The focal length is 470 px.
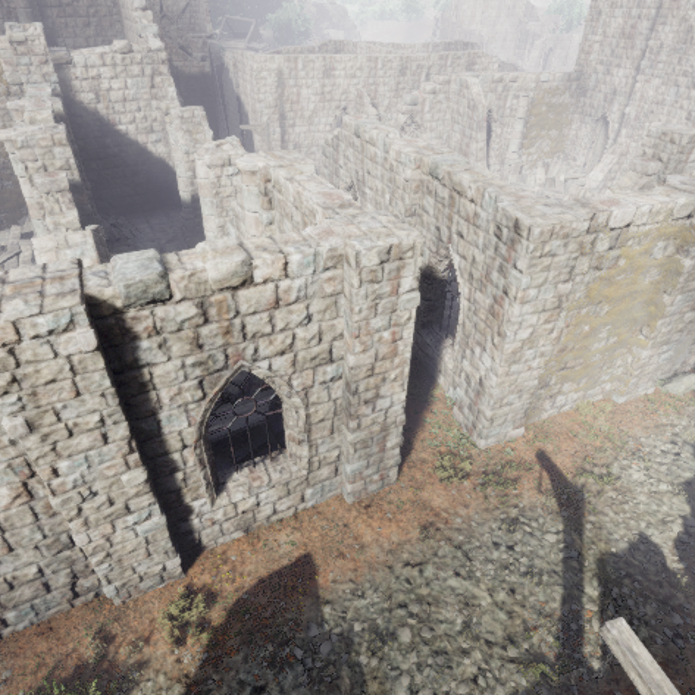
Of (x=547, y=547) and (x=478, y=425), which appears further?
(x=478, y=425)

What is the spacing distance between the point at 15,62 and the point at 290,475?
20.8 meters

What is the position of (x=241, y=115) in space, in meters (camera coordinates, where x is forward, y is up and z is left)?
(30.81, 15.26, 6.91)

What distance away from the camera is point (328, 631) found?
342 inches

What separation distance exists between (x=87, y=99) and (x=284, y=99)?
34.5ft

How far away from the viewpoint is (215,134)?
129 ft

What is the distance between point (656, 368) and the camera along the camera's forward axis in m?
13.1

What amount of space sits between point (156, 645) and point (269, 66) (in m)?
26.9

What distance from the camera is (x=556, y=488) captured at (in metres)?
11.1

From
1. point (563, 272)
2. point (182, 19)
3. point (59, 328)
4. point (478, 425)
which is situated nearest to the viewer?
point (59, 328)

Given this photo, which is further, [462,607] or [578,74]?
[578,74]

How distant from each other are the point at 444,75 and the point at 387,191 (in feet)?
52.9

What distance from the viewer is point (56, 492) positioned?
23.2 ft

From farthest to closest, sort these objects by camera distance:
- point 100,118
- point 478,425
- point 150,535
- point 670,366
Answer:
1. point 100,118
2. point 670,366
3. point 478,425
4. point 150,535

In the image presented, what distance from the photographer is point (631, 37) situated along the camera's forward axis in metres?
26.3

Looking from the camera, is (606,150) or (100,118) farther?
(606,150)

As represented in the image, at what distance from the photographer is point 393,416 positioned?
386 inches

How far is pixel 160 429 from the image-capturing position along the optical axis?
7747mm

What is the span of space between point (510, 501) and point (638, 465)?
359 cm

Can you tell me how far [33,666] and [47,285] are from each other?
22.7 feet

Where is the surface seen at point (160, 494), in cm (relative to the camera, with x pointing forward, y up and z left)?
(854, -264, 334)

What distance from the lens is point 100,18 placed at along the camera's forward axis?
26817 mm

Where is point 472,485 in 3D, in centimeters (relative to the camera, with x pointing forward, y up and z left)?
(1126, -330, -301)
